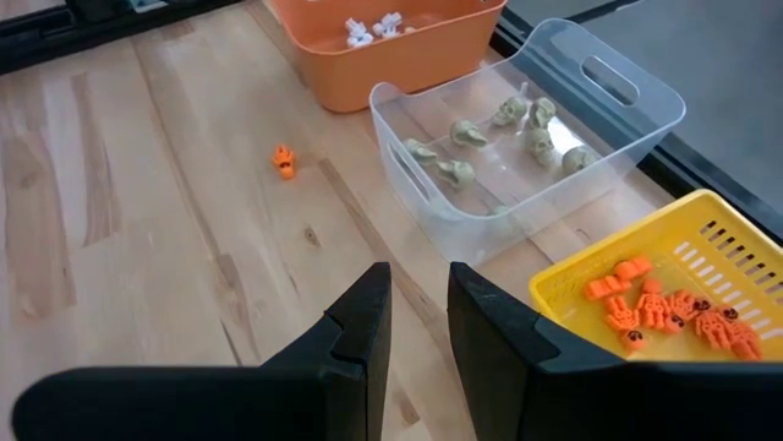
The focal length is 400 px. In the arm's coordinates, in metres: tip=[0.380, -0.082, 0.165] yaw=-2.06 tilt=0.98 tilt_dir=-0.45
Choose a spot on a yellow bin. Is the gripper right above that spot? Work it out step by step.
Yellow bin: at (722, 263)
Spot straight below the gripper: (422, 408)
Error right in the image ~ 0.206 m
Error up in the image ~ 0.083 m
Image right, in the arm's axes = (cos(yaw), sin(yaw)) = (cos(-2.06), sin(-2.06)) = (-0.470, -0.883)
Image up, in the arm's axes = (-sin(yaw), cos(yaw)) = (0.883, -0.470)
Move = error right * image right + error up * image up = 0.206 * (-0.470, -0.883) + 0.083 * (0.883, -0.470) = (-0.024, -0.221) m
Goal = tip + move = (0.380, -0.082) + (-0.024, -0.221) = (0.356, -0.303) m
Length of the move = sqrt((-0.024)**2 + (-0.221)**2) = 0.222 m
Lined up (within 0.02 m)? 0.222 >= 0.02, so no
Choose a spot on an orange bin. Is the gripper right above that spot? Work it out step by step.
Orange bin: at (403, 42)
Spot straight below the gripper: (422, 408)
Error right in the image ~ -0.004 m
Error up in the image ~ 0.265 m
Image right, in the arm's axes = (cos(yaw), sin(yaw)) = (cos(-2.06), sin(-2.06)) = (-0.470, -0.883)
Image up, in the arm's axes = (-sin(yaw), cos(yaw)) = (0.883, -0.470)
Move = error right * image right + error up * image up = -0.004 * (-0.470, -0.883) + 0.265 * (0.883, -0.470) = (0.236, -0.121) m
Goal = tip + move = (0.380, -0.082) + (0.236, -0.121) = (0.616, -0.203) m
Length of the move = sqrt(0.236**2 + (-0.121)**2) = 0.265 m
Lined up (within 0.02 m)? 0.265 >= 0.02, so no
